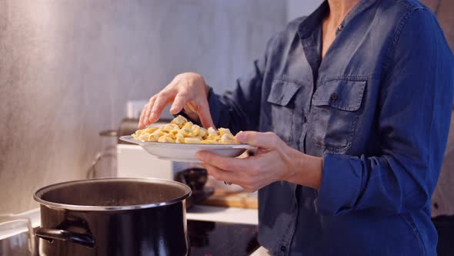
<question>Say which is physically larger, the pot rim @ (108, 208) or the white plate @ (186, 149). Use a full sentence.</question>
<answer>In actual size, the bigger of the pot rim @ (108, 208) and the white plate @ (186, 149) is the pot rim.</answer>
